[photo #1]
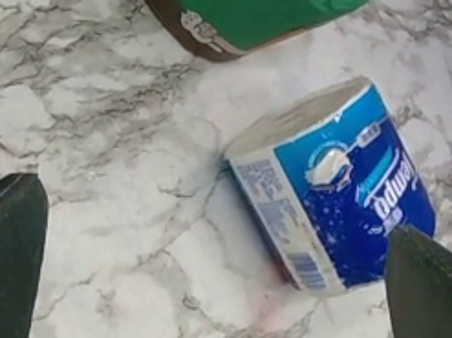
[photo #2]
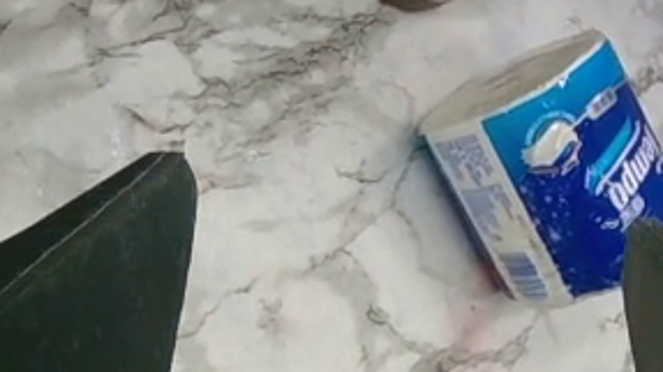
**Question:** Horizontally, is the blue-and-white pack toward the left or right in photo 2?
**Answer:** Right

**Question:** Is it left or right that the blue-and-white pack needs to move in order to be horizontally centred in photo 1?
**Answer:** Left

